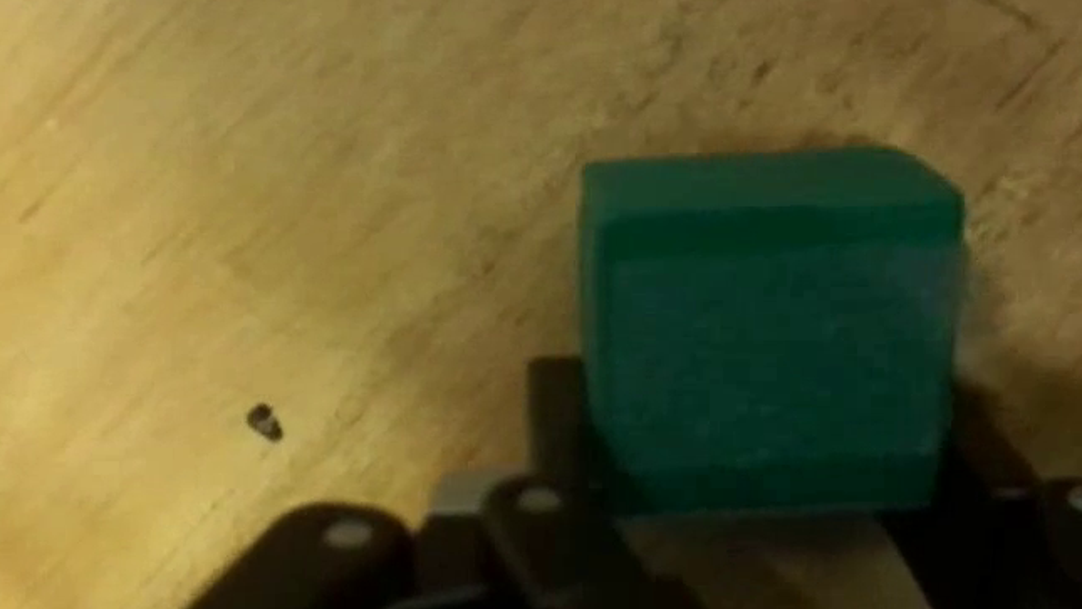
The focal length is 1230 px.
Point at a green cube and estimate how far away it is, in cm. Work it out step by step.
Position in the image: (770, 260)
Opposite edges: (583, 333), (955, 327)
Size in the image = sqrt((955 - 583)^2 + (333 - 327)^2) = 372 px
Actual size ≈ 4.1 cm
Distance = focal length * actual size / size in the image = 1230 * 4.1 / 372 = 13.6 cm
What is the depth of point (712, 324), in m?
0.14
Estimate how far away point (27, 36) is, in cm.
17.8
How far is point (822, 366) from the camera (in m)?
0.14
